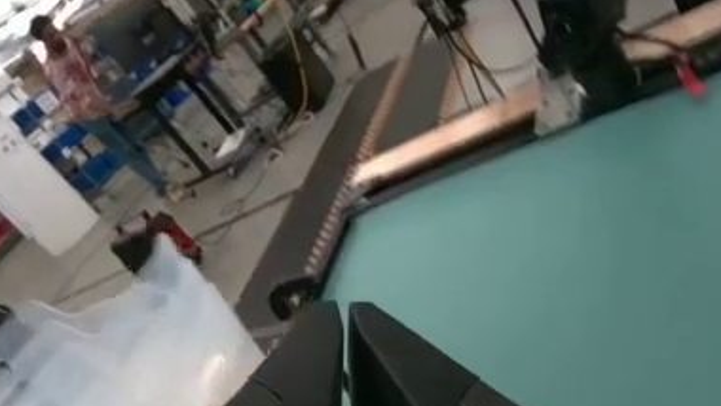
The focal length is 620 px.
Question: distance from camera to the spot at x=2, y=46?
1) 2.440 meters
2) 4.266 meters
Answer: 2)

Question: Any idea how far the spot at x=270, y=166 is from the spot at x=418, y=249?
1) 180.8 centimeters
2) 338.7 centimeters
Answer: 2)

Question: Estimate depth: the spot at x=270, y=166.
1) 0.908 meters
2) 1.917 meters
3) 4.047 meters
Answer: 3)

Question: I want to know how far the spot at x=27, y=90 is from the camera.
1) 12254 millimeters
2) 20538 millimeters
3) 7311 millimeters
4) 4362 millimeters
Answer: 4)

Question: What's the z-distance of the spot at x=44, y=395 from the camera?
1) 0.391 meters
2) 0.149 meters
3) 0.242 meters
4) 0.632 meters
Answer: 1)

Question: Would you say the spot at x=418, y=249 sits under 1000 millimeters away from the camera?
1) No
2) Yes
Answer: 2)

